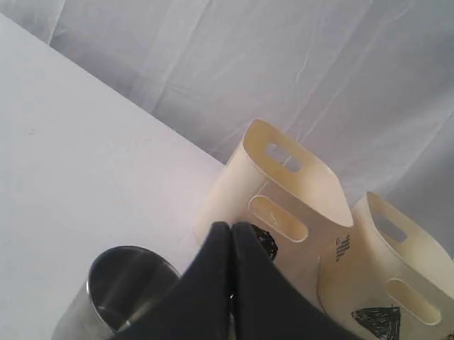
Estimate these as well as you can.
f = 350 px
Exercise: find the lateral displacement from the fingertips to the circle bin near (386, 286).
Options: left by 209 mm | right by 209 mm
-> right by 209 mm
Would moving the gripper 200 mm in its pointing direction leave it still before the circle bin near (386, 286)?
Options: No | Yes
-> Yes
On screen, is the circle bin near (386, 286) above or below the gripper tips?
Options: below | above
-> below
